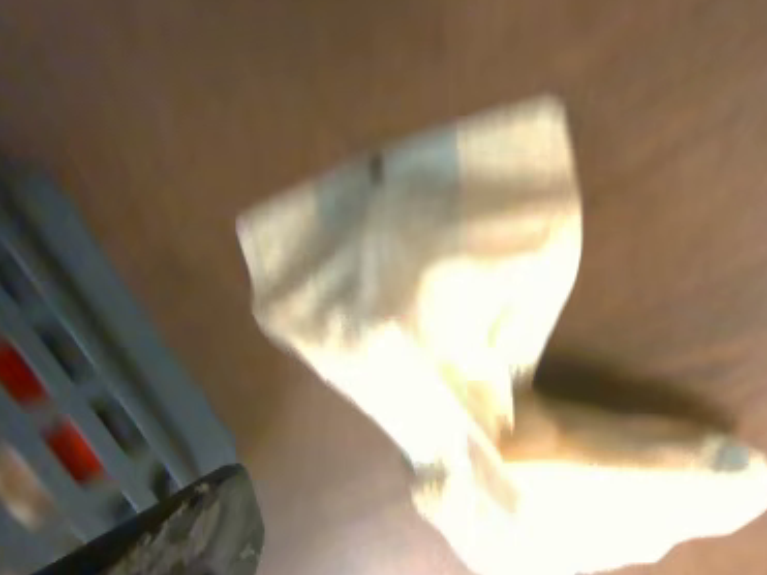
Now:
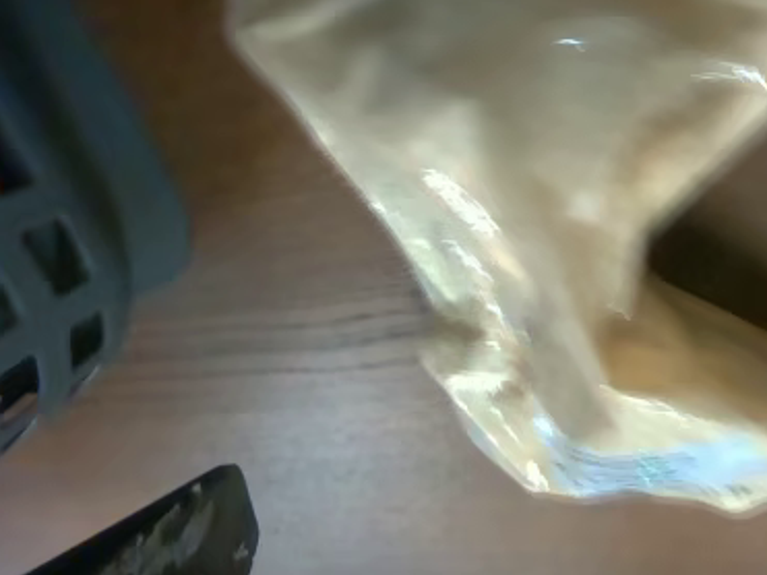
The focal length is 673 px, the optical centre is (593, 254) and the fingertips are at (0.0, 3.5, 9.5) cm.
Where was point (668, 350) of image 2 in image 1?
[543, 439]
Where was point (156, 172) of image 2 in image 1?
[213, 420]
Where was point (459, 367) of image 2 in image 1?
[437, 496]
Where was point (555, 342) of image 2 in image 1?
[479, 454]
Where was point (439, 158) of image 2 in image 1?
[384, 357]
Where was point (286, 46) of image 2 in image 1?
[292, 320]
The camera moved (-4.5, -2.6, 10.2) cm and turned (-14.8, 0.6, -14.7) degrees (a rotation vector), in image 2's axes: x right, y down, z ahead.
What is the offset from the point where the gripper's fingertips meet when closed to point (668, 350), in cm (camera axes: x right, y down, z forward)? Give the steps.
In image 1: (543, 439)
Lens distortion: small
Corrected for the turn = (543, 439) rotated by (14.8, -0.6, 14.7) degrees = (516, 244)
Parallax in x = 516 - 668 = -152 px
Pixels from centre = 516 - 593 = -77 px
Depth = (focal length · move right - pixels from centre · move ahead) / parallax = (673 · (-4.5) - (-77) · 10.2) / (-152) = (-3028.5 - (-785.4)) / (-152) = -2243.1 / (-152) = 14.8 cm
Right of the camera = (x - centre x) · depth / focal length = (668 - 593) · 14.8 / 673 = 1.6 cm
Down from the camera = (y - centre y) · depth / focal length = (350 - 254) · 14.8 / 673 = 2.1 cm
Offset = (right, down, depth) - fingertips = (1.6, 2.1, 14.8) - (0.0, 3.5, 9.5) = (1.6, -1.4, 5.3) cm
Would closing now pinch that exact spot? no
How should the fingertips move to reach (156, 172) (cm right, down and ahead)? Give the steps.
In image 1: (213, 420)
Lens distortion: small
Corrected for the turn = (213, 420) rotated by (14.8, -0.6, 14.7) degrees = (201, 144)
Parallax in x = 201 - 156 = 45 px
Pixels from centre = 201 - 593 = -392 px
Depth = (focal length · move right - pixels from centre · move ahead) / parallax = (673 · (-4.5) - (-392) · 10.2) / 45 = (-3028.5 - (-3998.4)) / 45 = 969.9 / 45 = 21.6 cm
Right of the camera ≈ -14.2 cm
Down from the camera ≈ -2.7 cm
Offset = (right, down, depth) - fingertips = (-14.2, -2.7, 21.6) - (0.0, 3.5, 9.5) = (-14.2, -6.2, 12.1) cm
Would closing now pinch that exact spot? no
